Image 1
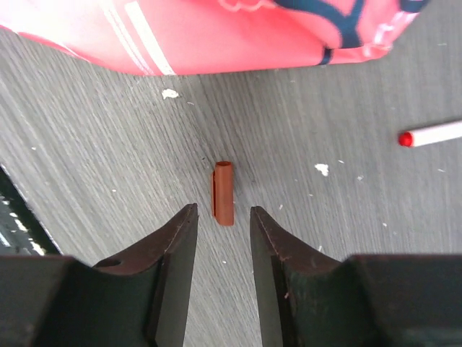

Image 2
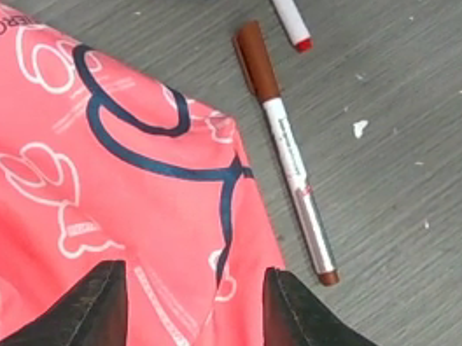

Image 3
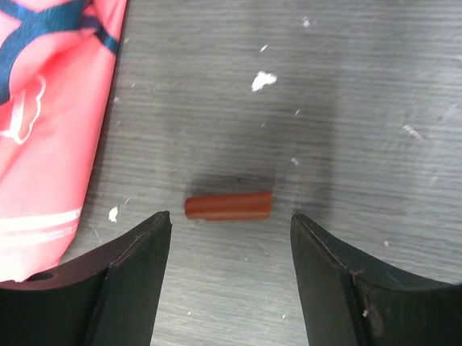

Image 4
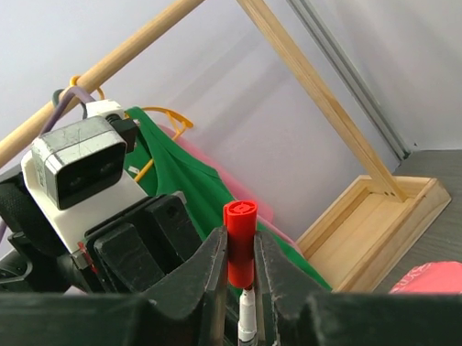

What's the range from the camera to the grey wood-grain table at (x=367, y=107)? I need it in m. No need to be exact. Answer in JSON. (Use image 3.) {"value_m": 0.13}
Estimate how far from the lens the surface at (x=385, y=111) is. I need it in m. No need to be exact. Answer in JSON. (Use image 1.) {"value_m": 0.17}
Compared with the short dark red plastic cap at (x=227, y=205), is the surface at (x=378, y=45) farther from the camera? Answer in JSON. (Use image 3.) {"value": false}
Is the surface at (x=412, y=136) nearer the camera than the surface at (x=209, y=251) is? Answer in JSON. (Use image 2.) {"value": false}
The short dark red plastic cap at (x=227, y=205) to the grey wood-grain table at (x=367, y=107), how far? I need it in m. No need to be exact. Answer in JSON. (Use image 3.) {"value_m": 0.07}
